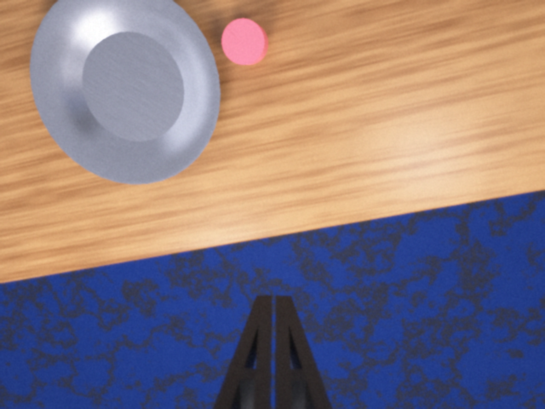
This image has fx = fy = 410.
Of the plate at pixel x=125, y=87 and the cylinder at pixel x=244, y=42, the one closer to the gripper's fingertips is the cylinder.
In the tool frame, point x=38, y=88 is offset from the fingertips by 0.204 m left, 0.016 m up and 0.276 m forward.
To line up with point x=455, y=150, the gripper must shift right.
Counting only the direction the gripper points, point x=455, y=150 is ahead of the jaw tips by 0.259 m.
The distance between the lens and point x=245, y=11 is 0.334 m.
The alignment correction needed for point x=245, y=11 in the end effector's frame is 0.025 m left and 0.075 m up.
